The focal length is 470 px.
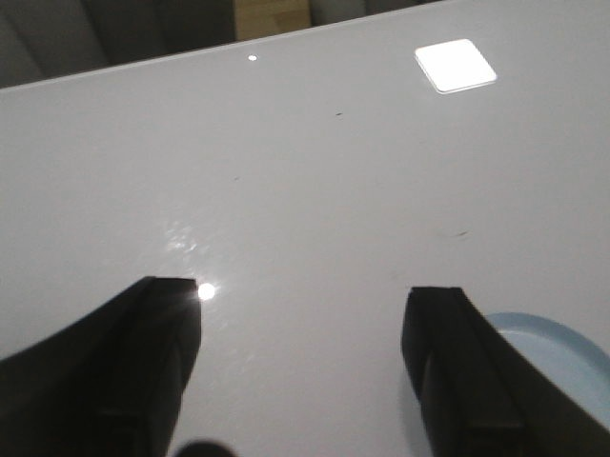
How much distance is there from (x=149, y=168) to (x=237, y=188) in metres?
0.118

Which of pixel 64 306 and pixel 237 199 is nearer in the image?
pixel 64 306

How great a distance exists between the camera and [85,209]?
55.2 cm

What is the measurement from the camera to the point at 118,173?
58.1 centimetres

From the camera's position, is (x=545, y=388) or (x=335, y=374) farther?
(x=335, y=374)

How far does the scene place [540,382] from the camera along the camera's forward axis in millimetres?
78

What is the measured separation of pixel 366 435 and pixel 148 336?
366 mm

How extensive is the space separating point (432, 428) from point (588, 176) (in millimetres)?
549

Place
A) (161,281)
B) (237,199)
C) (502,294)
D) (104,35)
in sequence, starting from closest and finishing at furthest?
(161,281) → (502,294) → (237,199) → (104,35)

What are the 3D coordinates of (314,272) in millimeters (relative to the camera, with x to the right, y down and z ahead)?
(9, 69, 493)

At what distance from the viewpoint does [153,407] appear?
0.261 ft

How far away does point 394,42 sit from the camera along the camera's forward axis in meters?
0.704

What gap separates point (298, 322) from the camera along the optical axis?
463 mm

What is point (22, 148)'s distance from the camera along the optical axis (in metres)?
0.612

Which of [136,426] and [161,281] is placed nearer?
[136,426]

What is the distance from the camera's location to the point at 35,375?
0.071m

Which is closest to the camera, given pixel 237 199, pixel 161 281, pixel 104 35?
pixel 161 281

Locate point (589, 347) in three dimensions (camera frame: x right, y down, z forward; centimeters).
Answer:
(25.8, 12.8, 42.8)

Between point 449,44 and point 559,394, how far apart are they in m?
0.698

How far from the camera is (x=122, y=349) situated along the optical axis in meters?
0.087

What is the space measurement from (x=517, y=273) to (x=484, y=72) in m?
0.313

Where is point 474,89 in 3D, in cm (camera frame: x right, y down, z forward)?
(22.9, -16.1, 63.8)

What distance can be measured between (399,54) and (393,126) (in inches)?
5.71
